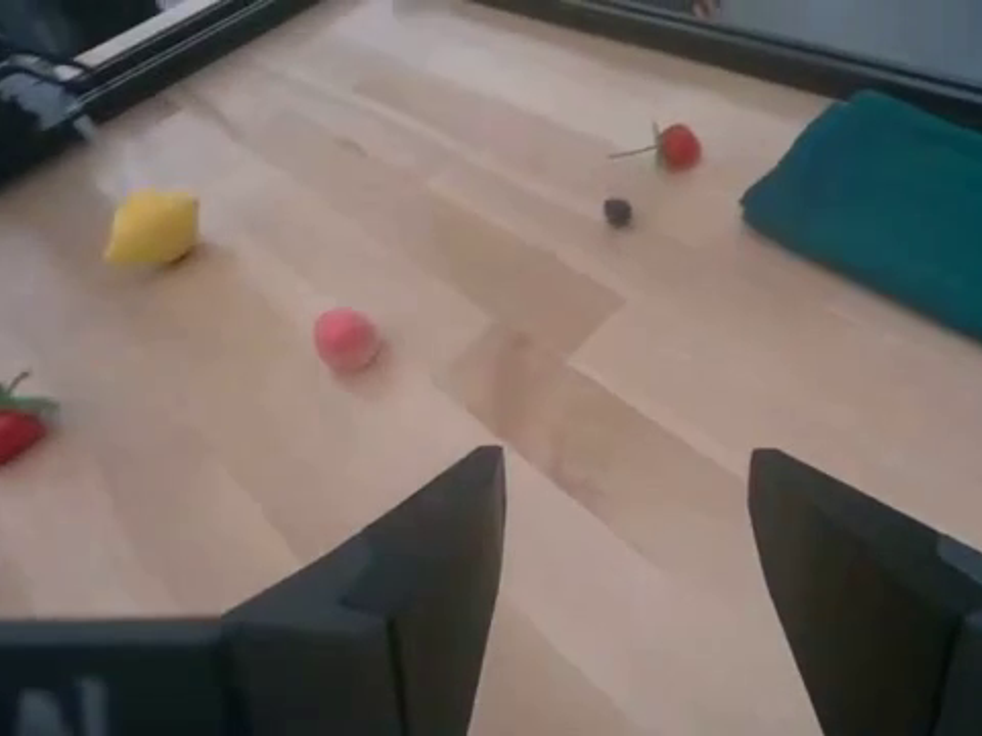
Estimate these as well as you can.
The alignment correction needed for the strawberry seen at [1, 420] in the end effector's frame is 0.307m left and 0.088m down.
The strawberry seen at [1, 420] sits 0.381m from the gripper's fingertips.
